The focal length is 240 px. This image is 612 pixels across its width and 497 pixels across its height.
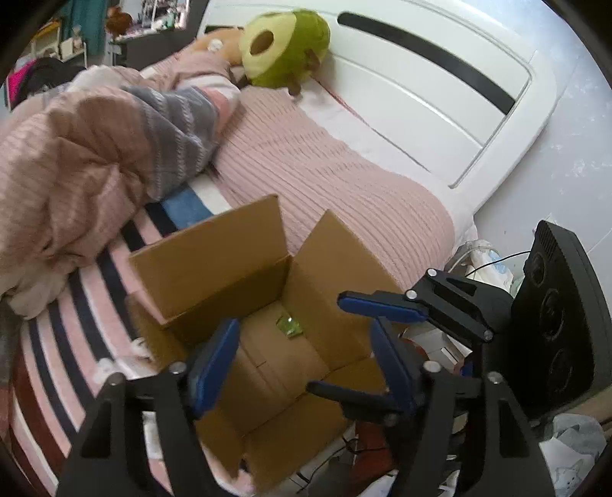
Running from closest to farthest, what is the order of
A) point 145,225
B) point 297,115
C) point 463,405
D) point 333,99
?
point 463,405, point 145,225, point 297,115, point 333,99

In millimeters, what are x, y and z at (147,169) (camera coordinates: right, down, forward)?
(-279, -158, 325)

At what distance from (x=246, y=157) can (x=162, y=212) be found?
18.7 cm

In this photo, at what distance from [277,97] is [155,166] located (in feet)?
1.123

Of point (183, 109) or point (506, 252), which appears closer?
point (183, 109)

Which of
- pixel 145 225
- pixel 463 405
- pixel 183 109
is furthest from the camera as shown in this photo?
pixel 145 225

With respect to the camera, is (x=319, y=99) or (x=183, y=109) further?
(x=319, y=99)

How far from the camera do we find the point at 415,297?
0.460ft

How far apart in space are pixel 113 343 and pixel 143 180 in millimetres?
284

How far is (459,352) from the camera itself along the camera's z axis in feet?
1.384

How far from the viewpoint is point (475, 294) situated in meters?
0.133

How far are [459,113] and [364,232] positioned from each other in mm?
422

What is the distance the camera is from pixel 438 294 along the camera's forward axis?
0.150 meters

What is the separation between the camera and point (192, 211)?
0.382 m

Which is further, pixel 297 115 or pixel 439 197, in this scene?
pixel 297 115

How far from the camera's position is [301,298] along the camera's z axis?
0.282 meters

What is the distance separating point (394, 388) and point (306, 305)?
0.204m

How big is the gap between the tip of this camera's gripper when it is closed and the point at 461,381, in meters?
0.089

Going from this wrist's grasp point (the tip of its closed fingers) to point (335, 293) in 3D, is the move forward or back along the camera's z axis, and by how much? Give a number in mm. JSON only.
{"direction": "forward", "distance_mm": 101}

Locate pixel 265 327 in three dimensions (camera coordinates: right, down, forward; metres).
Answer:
(-0.054, 0.094, 0.308)

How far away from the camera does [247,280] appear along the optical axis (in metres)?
0.235

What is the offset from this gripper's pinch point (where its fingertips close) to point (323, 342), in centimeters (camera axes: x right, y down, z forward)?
(2.3, 7.2, 15.4)

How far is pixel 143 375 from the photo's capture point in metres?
0.203

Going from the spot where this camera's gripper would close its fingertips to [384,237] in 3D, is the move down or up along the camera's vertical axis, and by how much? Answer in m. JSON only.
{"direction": "up", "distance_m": 0.066}

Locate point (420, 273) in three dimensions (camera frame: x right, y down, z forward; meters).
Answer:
(0.177, 0.023, 0.329)

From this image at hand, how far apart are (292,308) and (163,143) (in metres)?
0.335

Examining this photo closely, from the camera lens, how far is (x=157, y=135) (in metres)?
0.275
